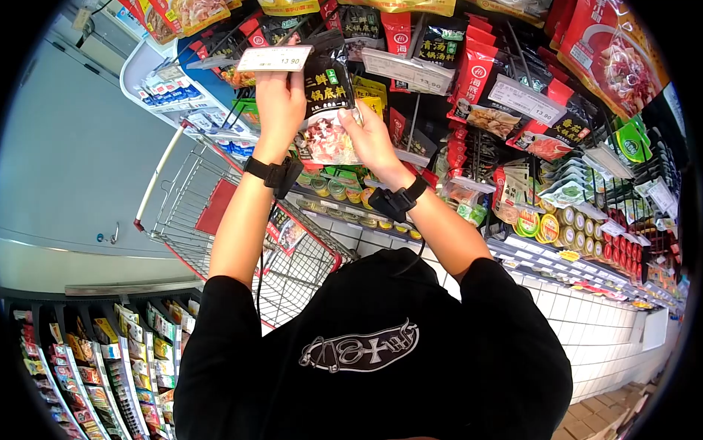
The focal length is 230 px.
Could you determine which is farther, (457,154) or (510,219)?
(510,219)

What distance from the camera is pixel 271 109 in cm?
27.0

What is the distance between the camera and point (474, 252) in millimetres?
324

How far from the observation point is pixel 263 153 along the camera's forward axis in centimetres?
30.0

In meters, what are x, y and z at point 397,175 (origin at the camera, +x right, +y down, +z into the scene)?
(0.068, -0.065, 0.332)

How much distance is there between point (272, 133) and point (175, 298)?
5.774ft

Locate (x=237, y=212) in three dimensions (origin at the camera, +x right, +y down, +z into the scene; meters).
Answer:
(-0.165, -0.011, 0.306)

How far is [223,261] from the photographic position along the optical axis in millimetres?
299

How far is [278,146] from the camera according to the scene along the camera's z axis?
0.978ft

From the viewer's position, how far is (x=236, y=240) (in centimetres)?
30.3

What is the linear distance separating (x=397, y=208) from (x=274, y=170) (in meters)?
0.20

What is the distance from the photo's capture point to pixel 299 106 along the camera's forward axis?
28.2 cm

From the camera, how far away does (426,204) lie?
338 millimetres

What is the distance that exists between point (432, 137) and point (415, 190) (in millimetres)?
602

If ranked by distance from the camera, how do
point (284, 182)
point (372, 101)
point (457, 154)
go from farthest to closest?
point (372, 101), point (457, 154), point (284, 182)

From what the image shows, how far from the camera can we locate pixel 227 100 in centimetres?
62.3

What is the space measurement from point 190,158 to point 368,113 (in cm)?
76.3

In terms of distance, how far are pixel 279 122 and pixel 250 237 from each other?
0.17 meters

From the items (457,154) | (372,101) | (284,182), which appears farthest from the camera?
(372,101)

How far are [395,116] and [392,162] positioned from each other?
313mm

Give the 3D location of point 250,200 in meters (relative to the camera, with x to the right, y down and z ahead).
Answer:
(-0.144, -0.028, 0.306)
